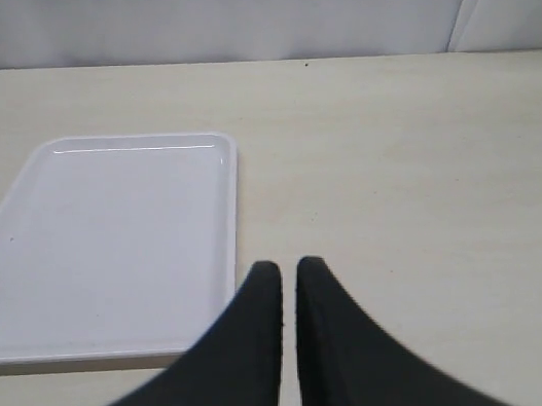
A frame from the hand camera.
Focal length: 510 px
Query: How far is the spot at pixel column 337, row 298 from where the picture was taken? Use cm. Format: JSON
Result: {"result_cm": 9.5}
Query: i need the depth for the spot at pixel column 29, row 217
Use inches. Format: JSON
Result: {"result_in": 17.1}
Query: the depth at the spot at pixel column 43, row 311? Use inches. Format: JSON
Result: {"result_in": 14.0}
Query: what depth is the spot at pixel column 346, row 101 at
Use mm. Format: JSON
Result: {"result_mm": 613}
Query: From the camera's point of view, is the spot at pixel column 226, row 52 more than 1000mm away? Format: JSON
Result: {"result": false}
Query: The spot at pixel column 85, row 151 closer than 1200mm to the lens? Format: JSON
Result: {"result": true}
